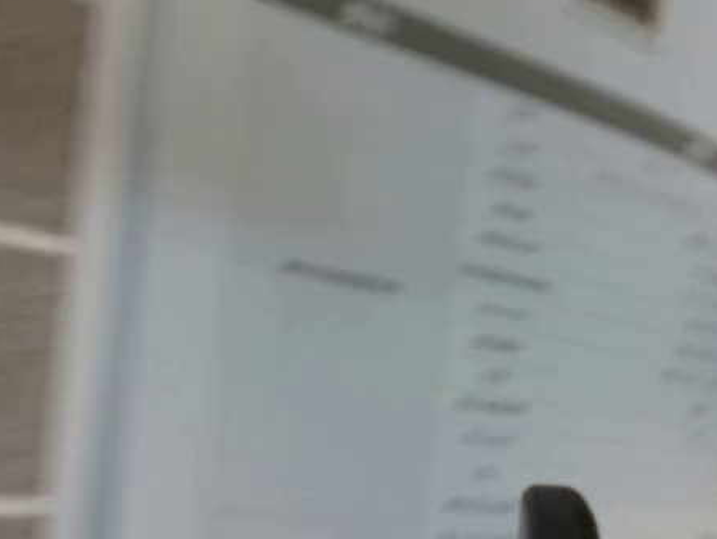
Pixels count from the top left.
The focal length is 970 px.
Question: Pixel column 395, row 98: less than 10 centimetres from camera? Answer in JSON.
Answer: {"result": false}

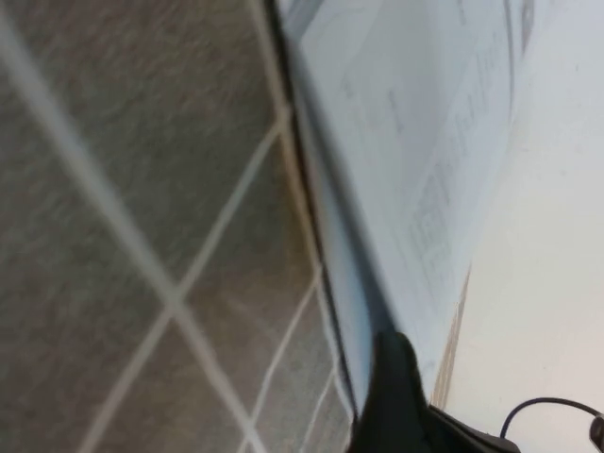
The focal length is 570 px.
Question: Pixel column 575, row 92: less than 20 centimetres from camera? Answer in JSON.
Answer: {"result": false}

